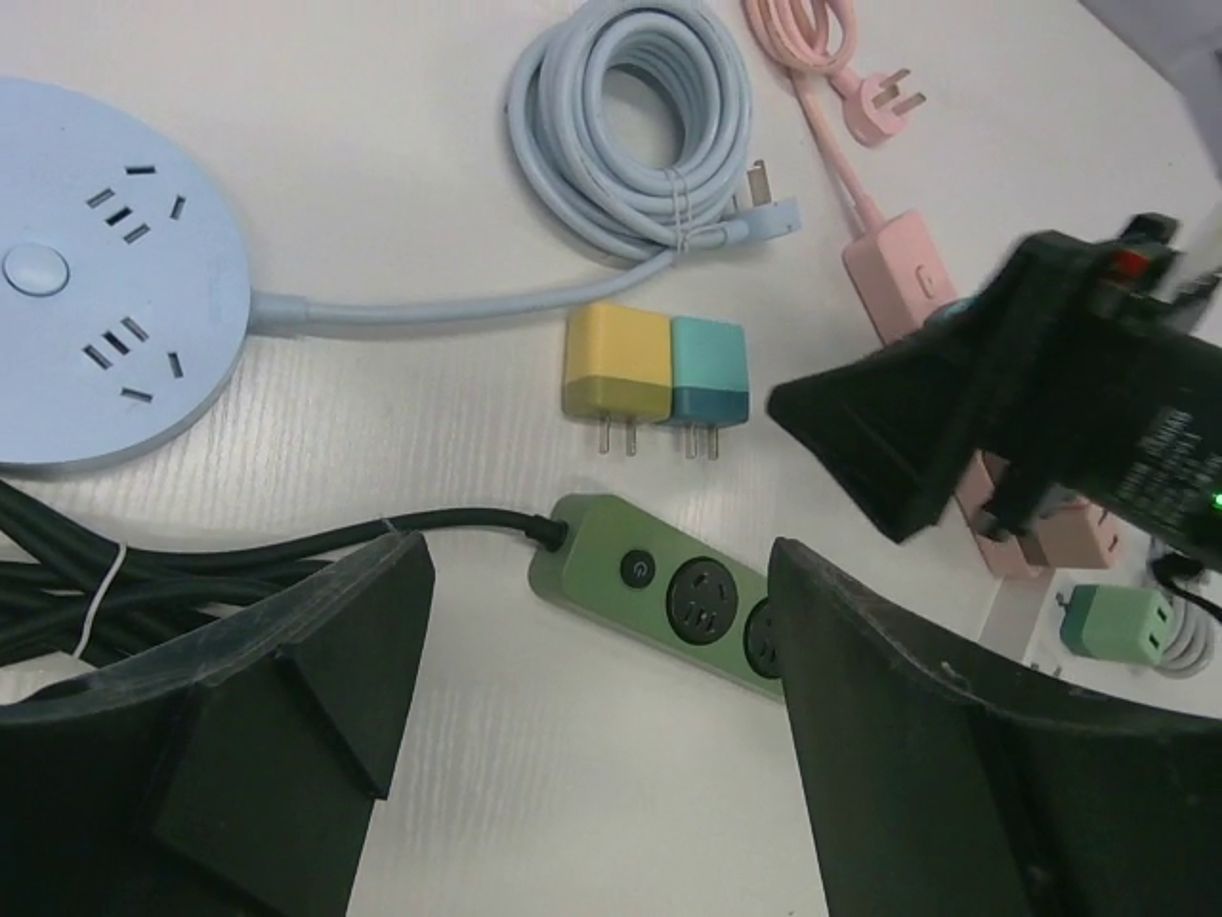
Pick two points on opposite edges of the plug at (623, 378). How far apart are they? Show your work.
Actual span: about 4.6 cm
Edge pixels: (563, 375), (672, 382)
Span in pixels = sqrt((672 - 563)^2 + (382 - 375)^2) = 109 px
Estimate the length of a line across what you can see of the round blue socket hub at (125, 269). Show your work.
Actual span: about 10.3 cm
Edge pixels: (125, 115), (125, 459)
Span in pixels = 459 - 115 = 344 px
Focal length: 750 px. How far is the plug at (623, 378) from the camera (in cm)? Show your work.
Depth = focal length * actual span / span in pixels = 750 * 4.6 / 109 = 31.7 cm
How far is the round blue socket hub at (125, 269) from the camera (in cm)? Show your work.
Depth = focal length * actual span / span in pixels = 750 * 10.3 / 344 = 22.5 cm
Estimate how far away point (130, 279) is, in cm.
21.7
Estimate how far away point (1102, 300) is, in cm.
19.3
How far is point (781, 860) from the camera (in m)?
0.363
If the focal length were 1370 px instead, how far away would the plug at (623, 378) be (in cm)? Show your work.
Depth = focal length * actual span / span in pixels = 1370 * 4.6 / 109 = 57.8 cm
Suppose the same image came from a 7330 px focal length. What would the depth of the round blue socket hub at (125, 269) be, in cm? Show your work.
Depth = focal length * actual span / span in pixels = 7330 * 10.3 / 344 = 219.5 cm
